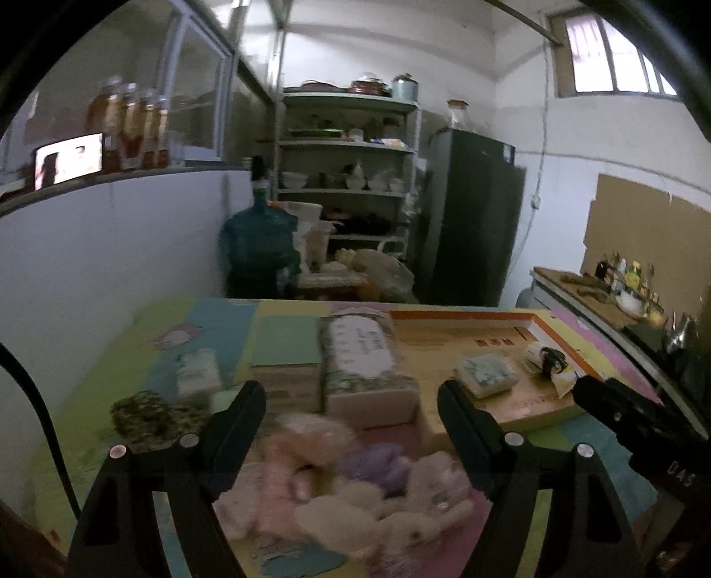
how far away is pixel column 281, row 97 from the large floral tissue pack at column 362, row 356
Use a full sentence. A straight line from the large floral tissue pack at column 362, row 356 to pixel column 281, row 97 would be 200 centimetres long.
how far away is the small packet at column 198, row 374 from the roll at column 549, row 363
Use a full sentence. A straight line from the roll at column 549, row 363 to the small packet at column 198, row 374 would be 46 centimetres long.
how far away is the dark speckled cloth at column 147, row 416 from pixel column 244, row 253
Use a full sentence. A straight line from pixel column 244, row 253 to the dark speckled cloth at column 147, row 416 would be 84 centimetres long.
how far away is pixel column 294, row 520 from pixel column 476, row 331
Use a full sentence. A straight line from pixel column 476, row 331 to pixel column 294, row 520 would be 39 centimetres long.
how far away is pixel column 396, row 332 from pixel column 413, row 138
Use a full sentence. A straight line from pixel column 413, row 138 to pixel column 396, row 332 would be 181 centimetres long.
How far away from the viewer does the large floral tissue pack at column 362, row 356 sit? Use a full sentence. The large floral tissue pack at column 362, row 356 sits 27 centimetres from the camera.
